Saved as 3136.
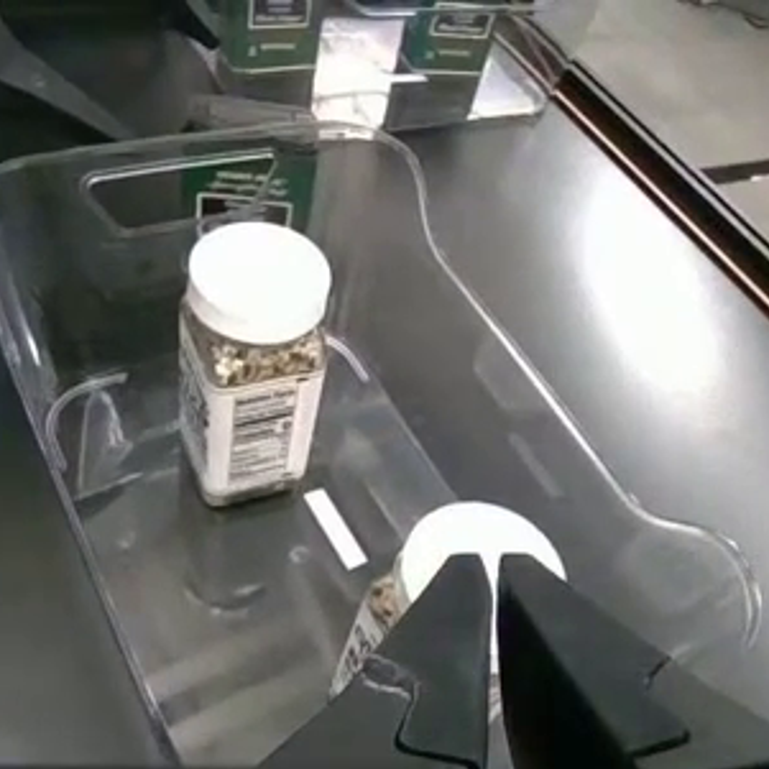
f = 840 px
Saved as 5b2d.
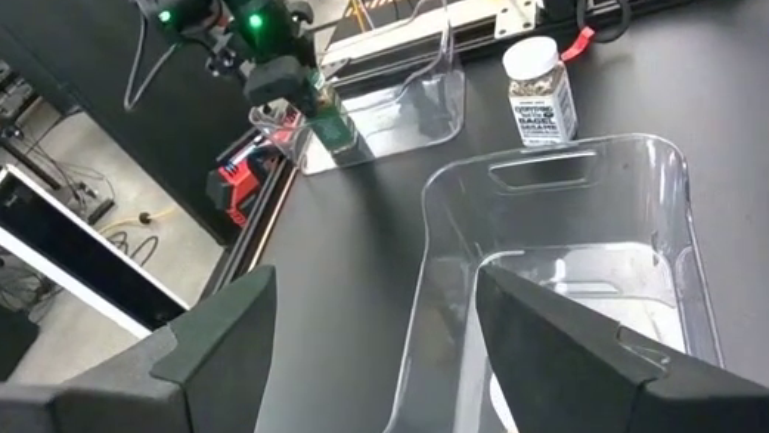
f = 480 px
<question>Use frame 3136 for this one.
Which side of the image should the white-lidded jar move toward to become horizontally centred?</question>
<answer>right</answer>
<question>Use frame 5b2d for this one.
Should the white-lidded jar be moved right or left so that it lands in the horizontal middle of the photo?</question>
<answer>left</answer>
